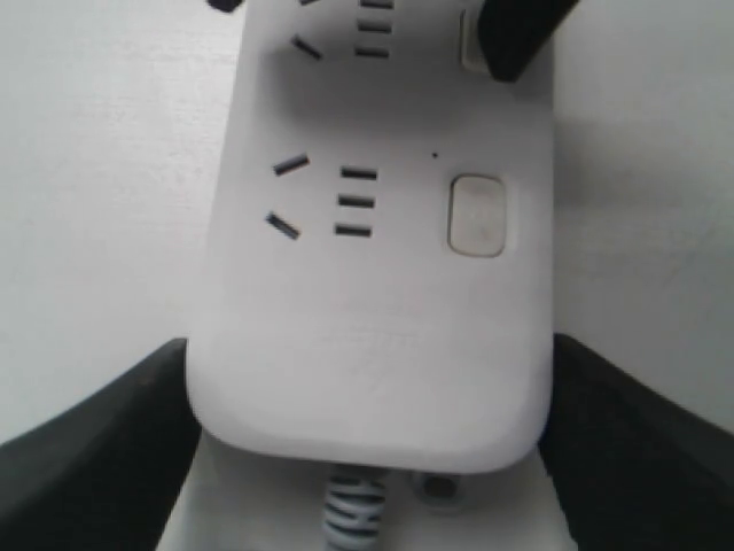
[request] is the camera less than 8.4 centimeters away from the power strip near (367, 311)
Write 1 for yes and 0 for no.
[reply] 0
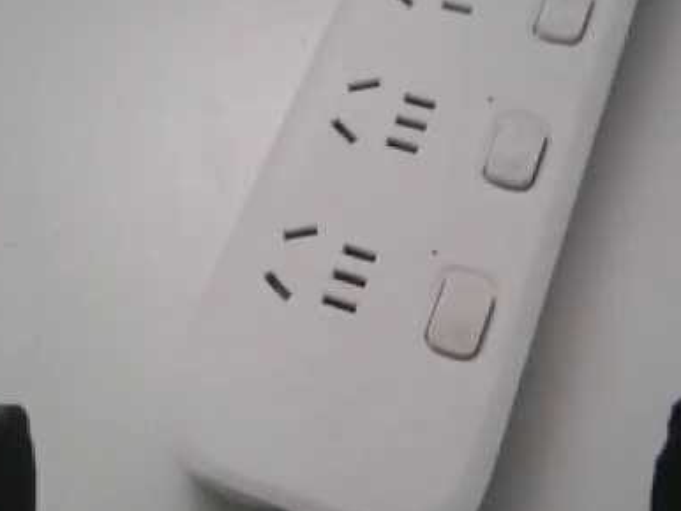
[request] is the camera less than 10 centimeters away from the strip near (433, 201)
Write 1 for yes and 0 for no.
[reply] 0
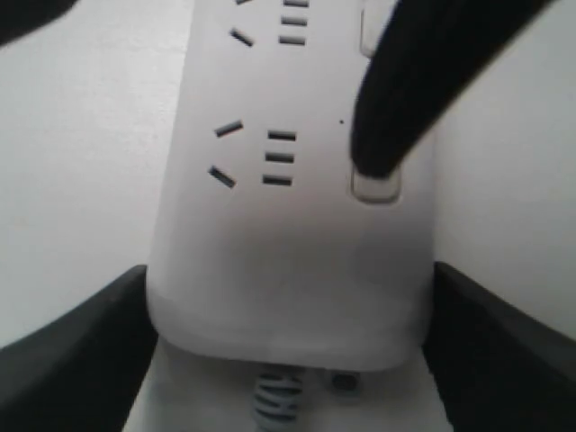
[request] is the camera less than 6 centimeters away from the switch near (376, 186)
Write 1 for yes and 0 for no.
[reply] 0
